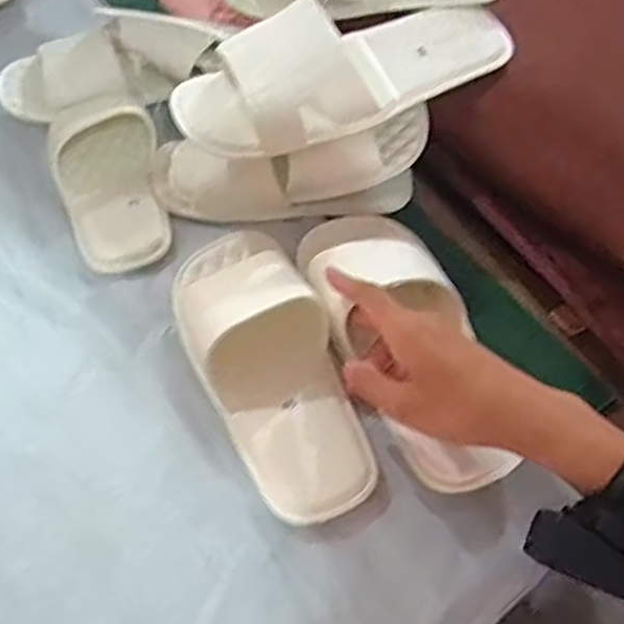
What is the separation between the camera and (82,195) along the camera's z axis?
650 mm

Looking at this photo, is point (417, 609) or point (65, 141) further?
point (65, 141)

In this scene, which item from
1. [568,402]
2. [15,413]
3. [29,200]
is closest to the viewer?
[568,402]

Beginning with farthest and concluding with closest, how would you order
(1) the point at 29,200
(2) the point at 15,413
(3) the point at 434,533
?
(1) the point at 29,200 → (2) the point at 15,413 → (3) the point at 434,533

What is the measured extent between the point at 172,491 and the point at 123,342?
0.132 meters

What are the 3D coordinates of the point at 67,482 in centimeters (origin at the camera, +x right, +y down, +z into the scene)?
(-17.0, 11.9, 49.9)

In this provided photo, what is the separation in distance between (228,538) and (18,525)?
14.2 cm

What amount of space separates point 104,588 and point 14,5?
707 millimetres

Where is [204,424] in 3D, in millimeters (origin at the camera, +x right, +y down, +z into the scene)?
(-78, 82, 524)

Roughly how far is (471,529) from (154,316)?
288 millimetres

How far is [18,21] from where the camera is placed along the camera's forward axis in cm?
83.4

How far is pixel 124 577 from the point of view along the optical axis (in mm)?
462

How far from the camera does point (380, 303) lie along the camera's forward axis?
1.553 ft

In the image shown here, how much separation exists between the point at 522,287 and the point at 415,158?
0.139 meters

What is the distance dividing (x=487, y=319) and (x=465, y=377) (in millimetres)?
197

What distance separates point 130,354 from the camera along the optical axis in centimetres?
55.9

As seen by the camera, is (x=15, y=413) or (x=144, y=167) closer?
(x=15, y=413)

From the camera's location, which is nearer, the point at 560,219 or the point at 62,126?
the point at 560,219

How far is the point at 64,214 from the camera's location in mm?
643

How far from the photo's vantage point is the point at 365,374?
480 millimetres

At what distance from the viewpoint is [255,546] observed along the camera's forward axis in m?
0.471

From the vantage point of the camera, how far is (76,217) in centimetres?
63.9

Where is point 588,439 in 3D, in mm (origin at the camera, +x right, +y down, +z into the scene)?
(157, 73, 412)
